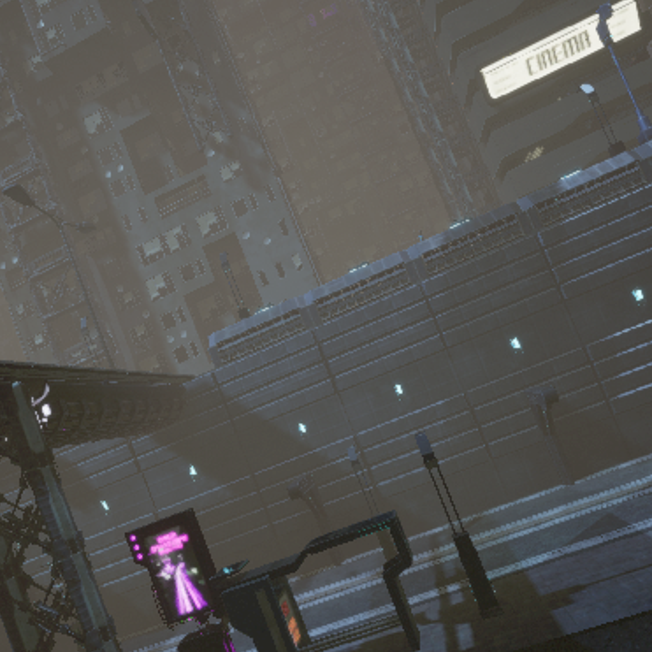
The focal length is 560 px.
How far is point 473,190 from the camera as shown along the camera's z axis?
4809 centimetres

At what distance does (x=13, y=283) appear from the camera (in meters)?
49.4

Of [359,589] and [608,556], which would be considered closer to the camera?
[608,556]

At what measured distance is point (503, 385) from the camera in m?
28.2

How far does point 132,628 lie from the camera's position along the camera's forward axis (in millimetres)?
29553

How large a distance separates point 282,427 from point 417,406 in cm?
723

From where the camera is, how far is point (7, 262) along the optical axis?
4902 centimetres

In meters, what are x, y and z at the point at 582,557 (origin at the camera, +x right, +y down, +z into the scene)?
(8.21, 7.50, 17.56)

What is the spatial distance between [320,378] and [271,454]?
193 inches

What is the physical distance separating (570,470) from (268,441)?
15205 millimetres

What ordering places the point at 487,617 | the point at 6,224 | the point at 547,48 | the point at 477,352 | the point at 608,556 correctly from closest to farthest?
1. the point at 487,617
2. the point at 608,556
3. the point at 477,352
4. the point at 547,48
5. the point at 6,224

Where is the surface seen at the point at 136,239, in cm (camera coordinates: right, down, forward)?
(-1588, -690, 4748)

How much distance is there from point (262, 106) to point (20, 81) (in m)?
31.2

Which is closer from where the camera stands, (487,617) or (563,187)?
(487,617)

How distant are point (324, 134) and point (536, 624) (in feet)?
216

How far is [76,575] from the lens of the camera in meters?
16.6

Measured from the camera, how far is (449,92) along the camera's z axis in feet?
159

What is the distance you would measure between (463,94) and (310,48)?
1404 inches

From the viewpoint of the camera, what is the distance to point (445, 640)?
15186mm

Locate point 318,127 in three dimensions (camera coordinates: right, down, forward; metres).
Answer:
(-1.04, -23.84, 72.78)

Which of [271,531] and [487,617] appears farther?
[271,531]

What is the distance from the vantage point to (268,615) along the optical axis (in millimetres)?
15541

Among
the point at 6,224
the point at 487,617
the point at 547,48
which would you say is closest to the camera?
the point at 487,617
